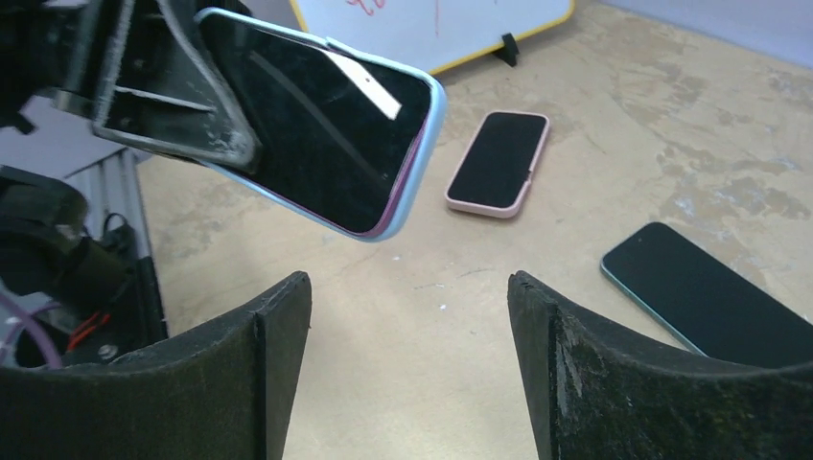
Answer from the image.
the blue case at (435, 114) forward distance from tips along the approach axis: 6 cm.
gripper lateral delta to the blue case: Right: 1 cm.
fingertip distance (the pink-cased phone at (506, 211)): 26 cm.
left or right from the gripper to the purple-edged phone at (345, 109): Left.
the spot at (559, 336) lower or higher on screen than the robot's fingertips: Lower.
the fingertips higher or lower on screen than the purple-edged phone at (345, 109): Lower.
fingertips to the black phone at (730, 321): 27 cm.
